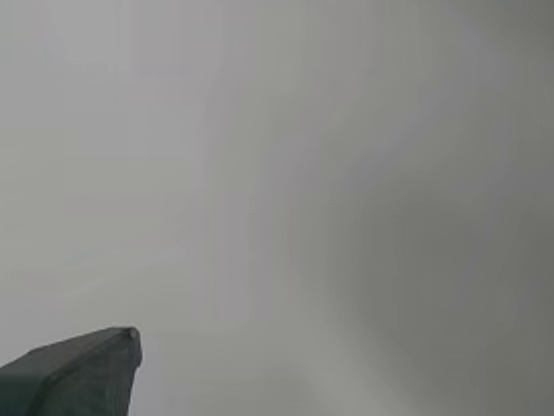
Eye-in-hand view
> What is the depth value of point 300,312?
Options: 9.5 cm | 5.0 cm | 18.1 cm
18.1 cm
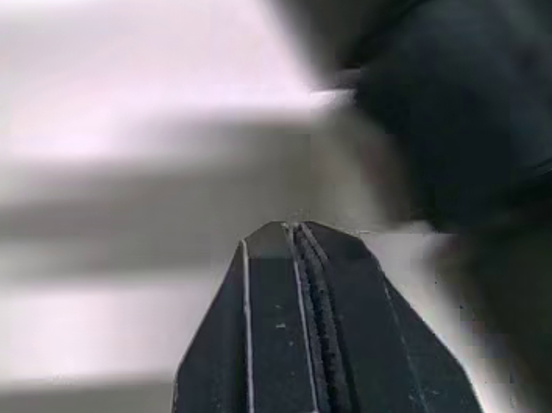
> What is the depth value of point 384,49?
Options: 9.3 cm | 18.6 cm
9.3 cm
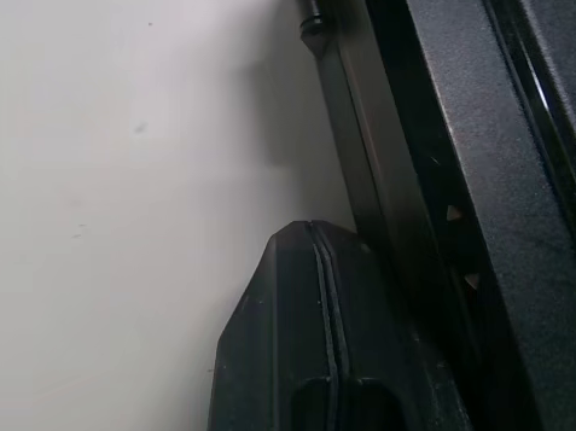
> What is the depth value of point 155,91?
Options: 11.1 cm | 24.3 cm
11.1 cm
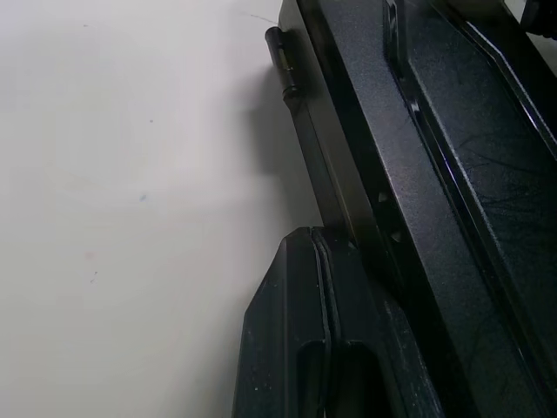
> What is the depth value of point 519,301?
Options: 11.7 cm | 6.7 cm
6.7 cm
